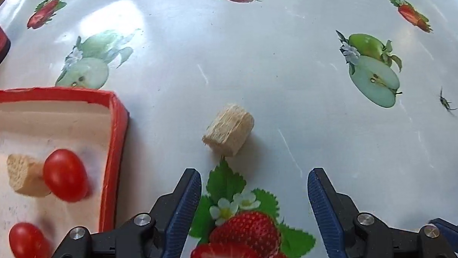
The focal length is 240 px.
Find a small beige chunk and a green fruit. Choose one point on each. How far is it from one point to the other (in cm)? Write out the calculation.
Small beige chunk: pixel (230, 128), depth: about 13.4 cm
Green fruit: pixel (372, 78), depth: about 19.7 cm
Difference in the image plane: about 13.0 cm
Depth difference = 19.7 - 13.4 = 6.3 cm
Total distance = sqrt(difference in the image plane^2 + depth difference^2) = sqrt(13.0^2 + 6.3^2) = 14.4 cm
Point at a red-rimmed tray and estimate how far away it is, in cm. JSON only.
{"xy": [60, 107], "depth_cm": 13.7}
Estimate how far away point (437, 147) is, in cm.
17.0
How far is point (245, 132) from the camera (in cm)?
13.9
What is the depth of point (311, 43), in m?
0.21
